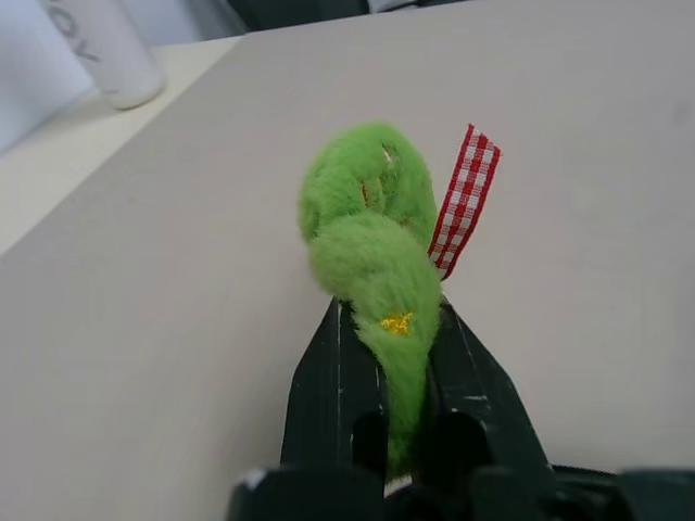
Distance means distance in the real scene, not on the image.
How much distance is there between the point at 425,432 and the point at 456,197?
62 mm

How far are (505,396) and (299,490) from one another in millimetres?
32

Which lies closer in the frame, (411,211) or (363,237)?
(363,237)

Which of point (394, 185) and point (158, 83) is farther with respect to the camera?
point (158, 83)

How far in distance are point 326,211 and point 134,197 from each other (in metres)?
0.363

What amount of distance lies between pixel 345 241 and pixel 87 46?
596 mm

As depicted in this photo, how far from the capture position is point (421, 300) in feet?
0.226

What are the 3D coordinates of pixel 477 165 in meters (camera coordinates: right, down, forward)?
(0.033, -0.024, 0.109)

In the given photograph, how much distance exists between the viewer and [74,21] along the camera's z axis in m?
0.491

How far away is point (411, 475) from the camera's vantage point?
6.6 cm

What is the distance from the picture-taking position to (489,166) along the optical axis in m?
0.108

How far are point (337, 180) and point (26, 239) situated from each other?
1.392 ft

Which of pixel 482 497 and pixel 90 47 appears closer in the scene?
pixel 482 497

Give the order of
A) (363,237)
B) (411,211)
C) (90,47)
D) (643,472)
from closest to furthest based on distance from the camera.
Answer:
(643,472), (363,237), (411,211), (90,47)

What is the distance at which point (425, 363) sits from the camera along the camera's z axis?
0.066 meters

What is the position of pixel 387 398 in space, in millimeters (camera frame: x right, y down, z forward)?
(5, 19, 60)

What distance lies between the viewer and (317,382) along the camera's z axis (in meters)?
0.062

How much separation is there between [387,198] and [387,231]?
0.071 feet

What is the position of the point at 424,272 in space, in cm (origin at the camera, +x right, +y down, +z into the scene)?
(1.3, 0.2, 7.2)

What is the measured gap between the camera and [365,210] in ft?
0.276

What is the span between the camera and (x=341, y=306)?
0.077 meters

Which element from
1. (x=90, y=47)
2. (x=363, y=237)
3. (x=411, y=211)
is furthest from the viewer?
(x=90, y=47)

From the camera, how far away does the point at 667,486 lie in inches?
2.01
